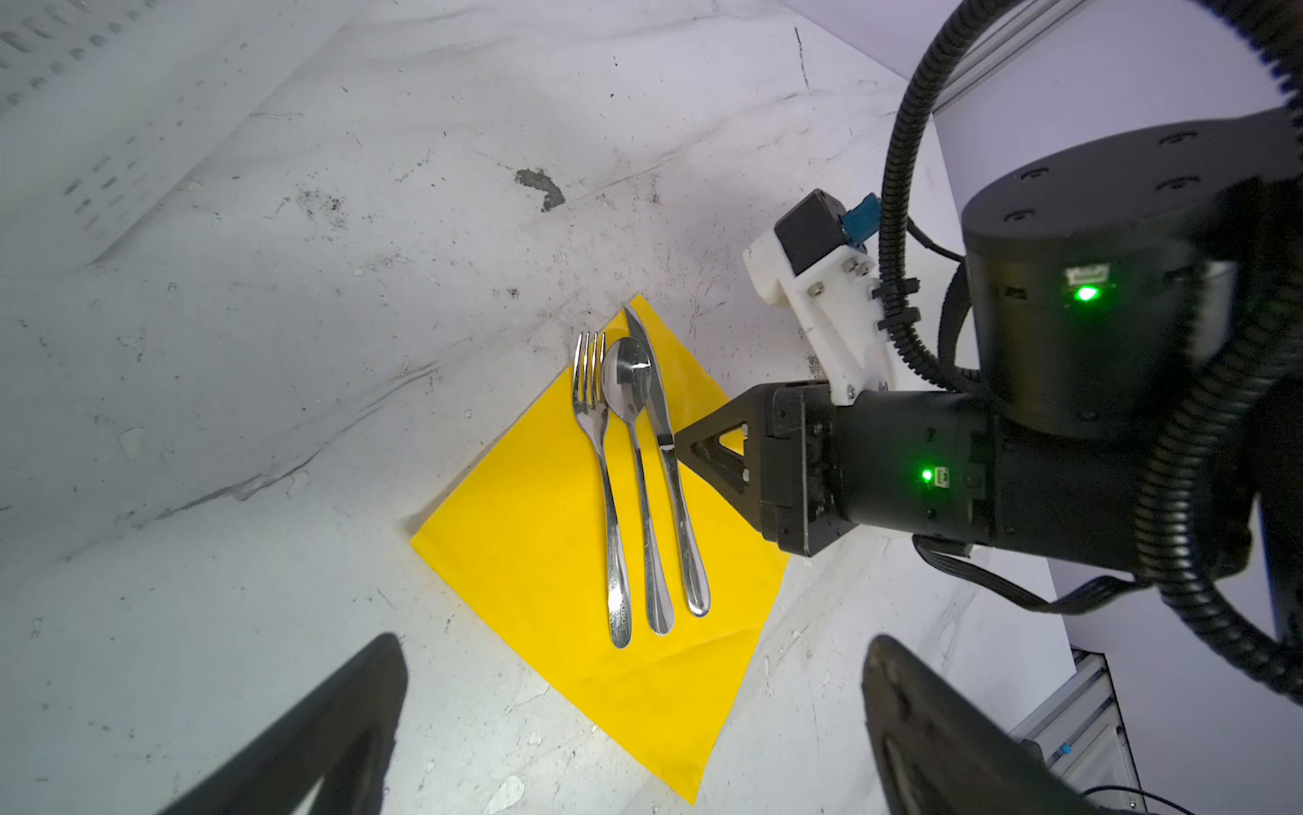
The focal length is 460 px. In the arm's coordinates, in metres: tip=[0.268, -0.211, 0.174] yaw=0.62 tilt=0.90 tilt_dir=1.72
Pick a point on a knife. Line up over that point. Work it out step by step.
Knife: pixel (655, 394)
Spot straight below the gripper: (475, 606)
Gap right in the image: about 0.098 m
Gap up in the image: about 0.113 m
Image right, in the arm's axes = (cos(yaw), sin(yaw)) = (cos(0.62), sin(0.62)) = (0.814, 0.581)
Image up, in the arm's axes = (-sin(yaw), cos(yaw)) = (-0.581, 0.814)
Move = gap right * image right + gap up * image up = 0.098 * (0.814, 0.581) + 0.113 * (-0.581, 0.814) = (0.014, 0.149) m
Goal = tip + move = (0.268, -0.211) + (0.014, 0.149) = (0.282, -0.062) m
Distance to move = sqrt(0.014^2 + 0.149^2) = 0.150 m
Lined up before moving (within 0.02 m)? 0.150 >= 0.02, so no
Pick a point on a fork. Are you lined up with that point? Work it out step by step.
Fork: pixel (606, 479)
Spot straight below the gripper: (475, 606)
Gap right in the image: about 0.066 m
Gap up in the image: about 0.061 m
Image right, in the arm's axes = (cos(yaw), sin(yaw)) = (cos(0.62), sin(0.62)) = (0.814, 0.581)
Image up, in the arm's axes = (-sin(yaw), cos(yaw)) = (-0.581, 0.814)
Move = gap right * image right + gap up * image up = 0.066 * (0.814, 0.581) + 0.061 * (-0.581, 0.814) = (0.018, 0.088) m
Goal = tip + move = (0.268, -0.211) + (0.018, 0.088) = (0.286, -0.123) m
Distance to move = sqrt(0.018^2 + 0.088^2) = 0.090 m
Lined up (within 0.02 m)? 0.090 >= 0.02, so no
